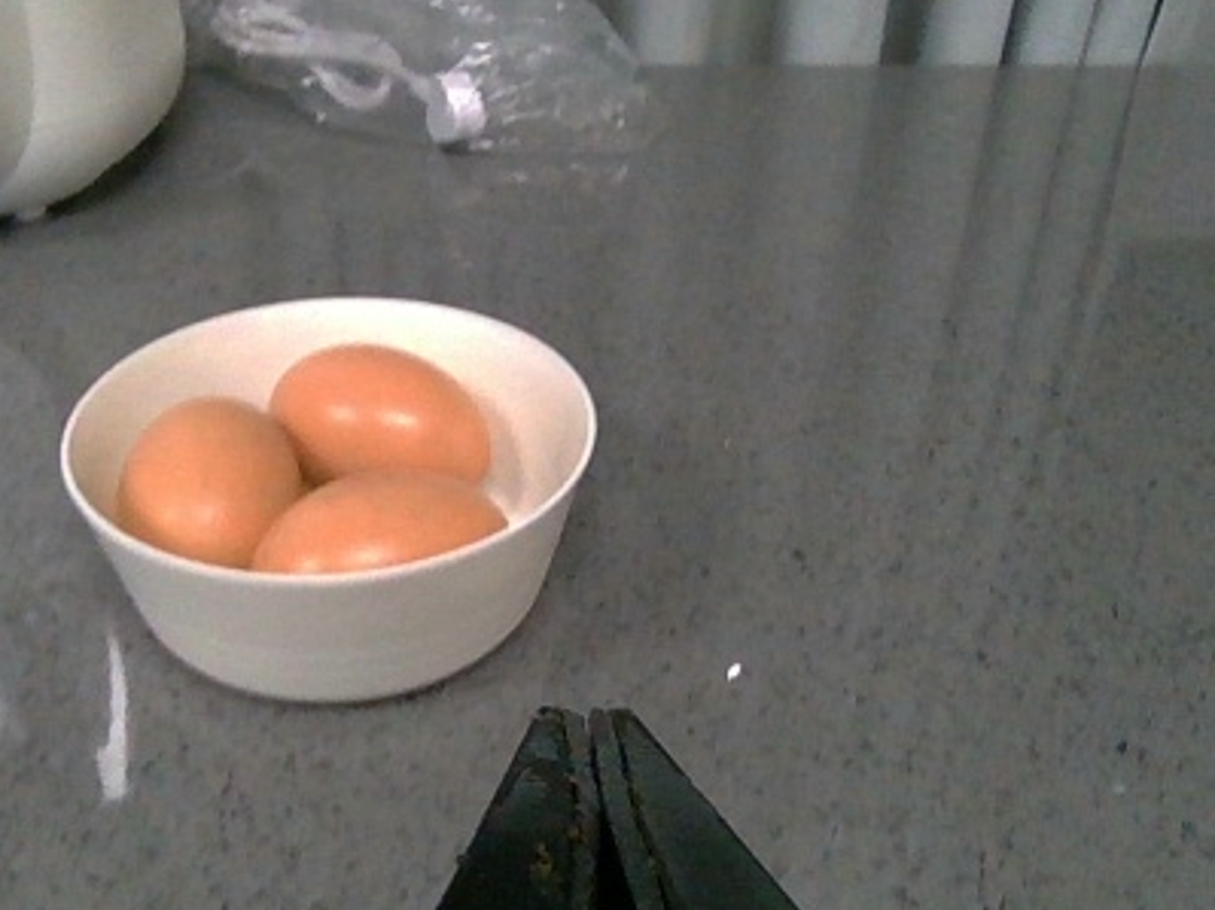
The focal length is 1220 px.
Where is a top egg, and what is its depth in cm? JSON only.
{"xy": [363, 409], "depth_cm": 28.8}
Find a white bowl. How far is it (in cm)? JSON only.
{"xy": [287, 637], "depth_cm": 23.8}
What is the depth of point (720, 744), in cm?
25.2
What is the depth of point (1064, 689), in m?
0.26
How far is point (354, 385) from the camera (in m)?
0.29
